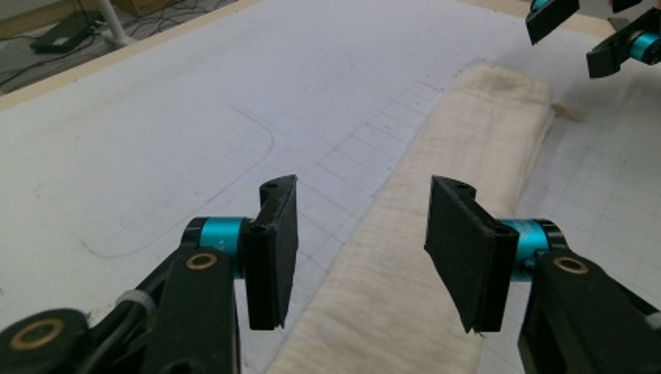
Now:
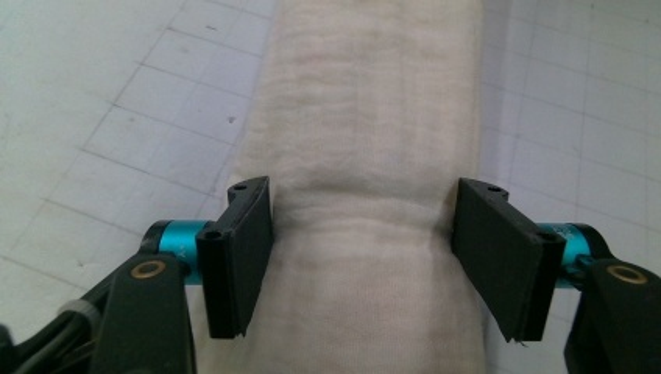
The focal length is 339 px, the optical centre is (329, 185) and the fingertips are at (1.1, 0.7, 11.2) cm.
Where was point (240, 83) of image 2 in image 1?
[396, 153]
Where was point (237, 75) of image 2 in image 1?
[396, 150]
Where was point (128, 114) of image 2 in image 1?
[340, 154]
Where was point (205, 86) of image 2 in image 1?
[378, 151]
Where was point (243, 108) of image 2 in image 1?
[395, 164]
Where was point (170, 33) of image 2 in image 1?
[367, 125]
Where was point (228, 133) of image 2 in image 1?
[385, 173]
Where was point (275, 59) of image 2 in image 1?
[420, 139]
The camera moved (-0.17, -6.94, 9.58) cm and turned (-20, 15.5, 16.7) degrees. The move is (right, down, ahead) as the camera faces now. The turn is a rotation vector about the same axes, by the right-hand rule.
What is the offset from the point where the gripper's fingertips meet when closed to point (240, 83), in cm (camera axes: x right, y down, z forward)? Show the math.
Match in image 1: (396, 153)
Lens distortion: small
With the camera's turn undone = (396, 153) rotated by (20, -15.5, -16.7) degrees = (274, 20)
Disparity in y = 20 - 83 = -63 px
Pixels from centre = 20 - 185 = -165 px
Depth = (focal length * move down - pixels from centre * move ahead) / disparity = (339 * (-6.94) - (-165) * 9.58) / (-63) = (-2352.66 - (-1580.7)) / (-63) = -771.96 / (-63) = 12.3 cm
Right of the camera = (x - centre x) * depth / focal length = (240 - 329) * 12.3 / 339 = -3.2 cm
Down from the camera = (y - centre y) * depth / focal length = (83 - 185) * 12.3 / 339 = -3.7 cm
From the fingertips = (right, down, depth) - fingertips = (-3.2, -3.7, 12.3) - (1.1, 0.7, 11.2) = (-4.3, -4.4, 1.1) cm
Between the fingers? no
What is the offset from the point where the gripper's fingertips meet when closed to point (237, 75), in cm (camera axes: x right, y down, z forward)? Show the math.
Match in image 1: (396, 150)
Lens distortion: small
With the camera's turn undone = (396, 150) rotated by (20, -15.5, -16.7) degrees = (273, 16)
Disparity in y = 16 - 75 = -59 px
Pixels from centre = 16 - 185 = -169 px
Depth = (focal length * move down - pixels from centre * move ahead) / disparity = (339 * (-6.94) - (-169) * 9.58) / (-59) = (-2352.66 - (-1619.02)) / (-59) = -733.64 / (-59) = 12.4 cm
Right of the camera = (x - centre x) * depth / focal length = (237 - 329) * 12.4 / 339 = -3.4 cm
Down from the camera = (y - centre y) * depth / focal length = (75 - 185) * 12.4 / 339 = -4.0 cm
From the fingertips = (right, down, depth) - fingertips = (-3.4, -4.0, 12.4) - (1.1, 0.7, 11.2) = (-4.5, -4.7, 1.2) cm
Between the fingers? no
